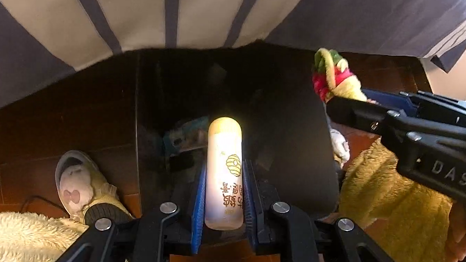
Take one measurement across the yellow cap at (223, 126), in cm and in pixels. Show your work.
Actual span: about 1.9 cm
Opposite edges: (209, 126), (240, 127)
Span in pixels = sqrt((240 - 209)^2 + (127 - 126)^2) = 31 px
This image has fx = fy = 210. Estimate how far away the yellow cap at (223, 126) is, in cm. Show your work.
Distance from the camera = focal length * actual span / span in pixels = 210 * 1.9 / 31 = 12.9 cm
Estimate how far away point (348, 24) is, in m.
0.172
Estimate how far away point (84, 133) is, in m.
0.336
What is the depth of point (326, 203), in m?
0.191
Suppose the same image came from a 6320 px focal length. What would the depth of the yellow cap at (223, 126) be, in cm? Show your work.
Distance from the camera = focal length * actual span / span in pixels = 6320 * 1.9 / 31 = 387.4 cm
